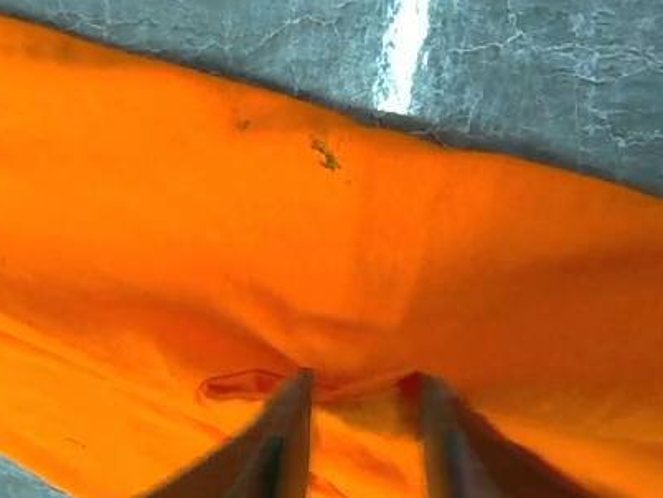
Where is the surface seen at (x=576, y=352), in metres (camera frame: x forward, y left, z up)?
(0.144, -0.057, -0.024)

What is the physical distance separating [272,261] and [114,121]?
6.4 centimetres

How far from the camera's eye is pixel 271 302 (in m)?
0.191

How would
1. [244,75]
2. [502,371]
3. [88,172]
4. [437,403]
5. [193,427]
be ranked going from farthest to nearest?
1. [193,427]
2. [88,172]
3. [244,75]
4. [502,371]
5. [437,403]

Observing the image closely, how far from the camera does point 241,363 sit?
0.189 meters

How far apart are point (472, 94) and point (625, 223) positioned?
0.155 feet

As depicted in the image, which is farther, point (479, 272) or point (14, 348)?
point (14, 348)

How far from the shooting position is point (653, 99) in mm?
139

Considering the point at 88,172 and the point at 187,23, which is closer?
the point at 187,23

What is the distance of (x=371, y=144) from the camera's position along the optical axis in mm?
159

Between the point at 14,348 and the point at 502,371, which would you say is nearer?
the point at 502,371

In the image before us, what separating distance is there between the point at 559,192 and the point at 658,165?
0.023 m

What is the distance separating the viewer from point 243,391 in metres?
0.182

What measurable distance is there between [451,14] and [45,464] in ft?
0.853

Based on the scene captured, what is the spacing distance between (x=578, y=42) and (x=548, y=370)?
0.074m

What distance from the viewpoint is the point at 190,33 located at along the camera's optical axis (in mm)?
187

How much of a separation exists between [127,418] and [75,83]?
5.01 inches

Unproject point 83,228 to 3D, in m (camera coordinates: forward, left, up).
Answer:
(0.223, 0.083, 0.006)

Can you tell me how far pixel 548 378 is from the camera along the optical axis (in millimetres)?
145

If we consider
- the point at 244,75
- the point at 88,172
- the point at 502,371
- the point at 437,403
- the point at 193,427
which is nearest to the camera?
the point at 437,403

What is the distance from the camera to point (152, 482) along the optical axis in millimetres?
263

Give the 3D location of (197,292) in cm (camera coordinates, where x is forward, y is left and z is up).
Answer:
(20.5, 4.2, -1.4)

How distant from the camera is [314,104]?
0.176 metres
